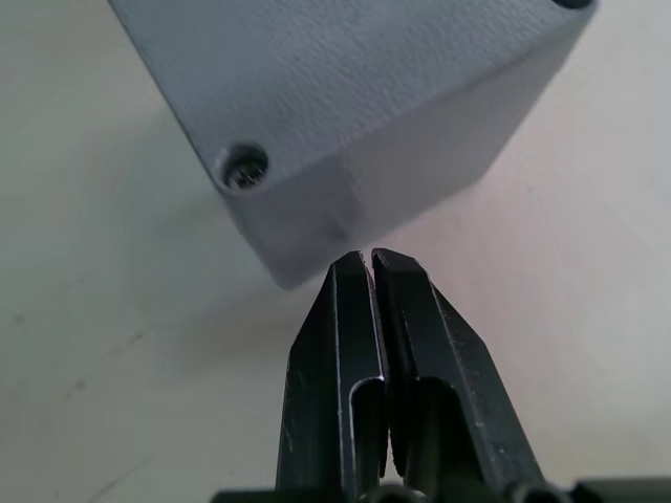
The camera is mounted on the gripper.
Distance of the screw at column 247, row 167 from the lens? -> 2.6 inches
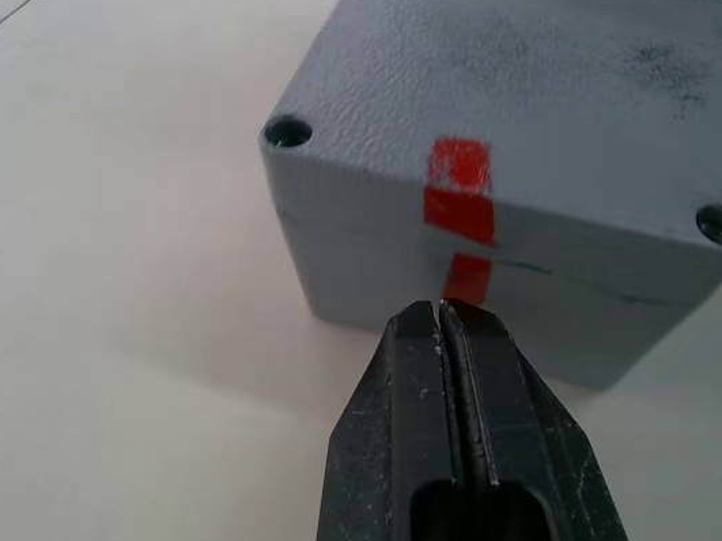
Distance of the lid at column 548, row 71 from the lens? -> 3.6 inches
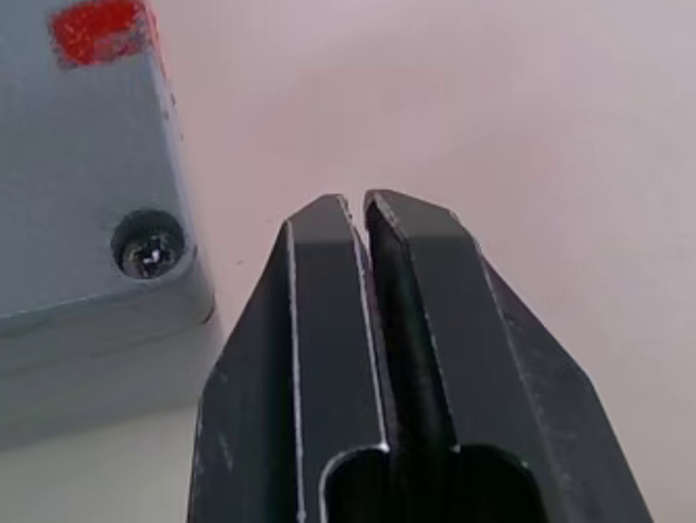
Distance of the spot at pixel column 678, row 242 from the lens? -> 6.3 inches
